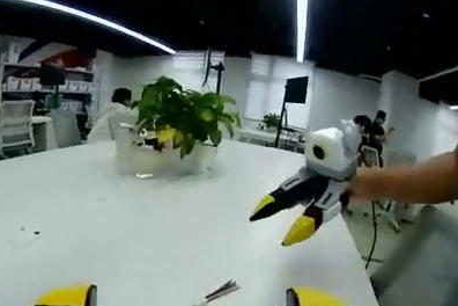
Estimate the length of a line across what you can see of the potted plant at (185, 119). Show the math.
Physical size ≈ 32.1 cm
Edges: (143, 90), (220, 143)
Size in the image = √((220 − 143)² + (143 − 90)²) = 93 px
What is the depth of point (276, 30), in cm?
383.3
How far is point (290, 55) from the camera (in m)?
4.945
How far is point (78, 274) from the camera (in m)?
0.297
